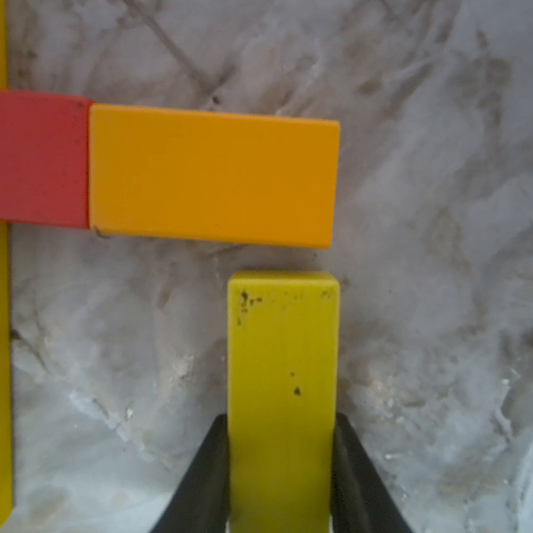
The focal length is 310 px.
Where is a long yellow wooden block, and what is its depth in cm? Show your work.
Pixel: (283, 306)
Edge pixels: (228, 402), (335, 402)
Apparent span = 335 - 228 = 107 px
Actual span ~ 2.8 cm
Depth = focal length * actual span / apparent span = 310 * 2.8 / 107 = 8.1 cm
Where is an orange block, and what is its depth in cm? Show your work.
Pixel: (193, 175)
Edge pixels: (89, 167), (335, 185)
Apparent span = sqrt((335 - 89)**2 + (185 - 167)**2) = 247 px
Actual span ~ 6.0 cm
Depth = focal length * actual span / apparent span = 310 * 6.0 / 247 = 7.5 cm
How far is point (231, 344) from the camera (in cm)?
7.8
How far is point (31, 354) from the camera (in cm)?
9.6
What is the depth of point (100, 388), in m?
0.098
